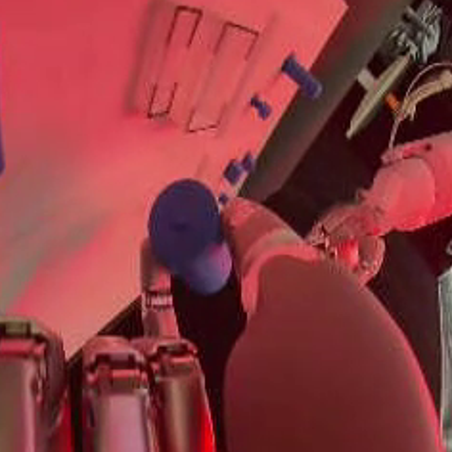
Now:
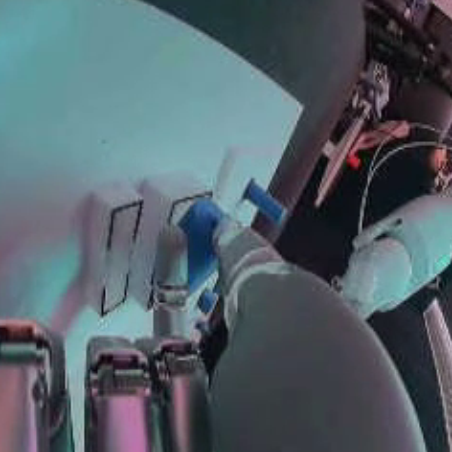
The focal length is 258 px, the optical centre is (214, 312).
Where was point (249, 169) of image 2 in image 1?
[293, 40]
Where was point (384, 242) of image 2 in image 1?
[412, 161]
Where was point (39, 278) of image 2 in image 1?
[100, 57]
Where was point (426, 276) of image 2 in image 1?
[447, 210]
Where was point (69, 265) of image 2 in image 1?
[128, 57]
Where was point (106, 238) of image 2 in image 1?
[166, 33]
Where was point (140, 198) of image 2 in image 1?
[200, 8]
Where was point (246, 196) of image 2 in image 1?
[285, 68]
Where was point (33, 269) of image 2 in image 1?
[98, 45]
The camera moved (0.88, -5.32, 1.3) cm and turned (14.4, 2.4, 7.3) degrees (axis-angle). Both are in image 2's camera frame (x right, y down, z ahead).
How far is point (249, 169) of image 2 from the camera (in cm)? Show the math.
Same point in image 1: (293, 40)
Lens distortion: too large to triangulate
Depth ≈ 23.6 cm
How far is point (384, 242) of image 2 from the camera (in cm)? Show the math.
Same point in image 1: (412, 161)
Lens distortion: too large to triangulate
Depth ≈ 33.6 cm
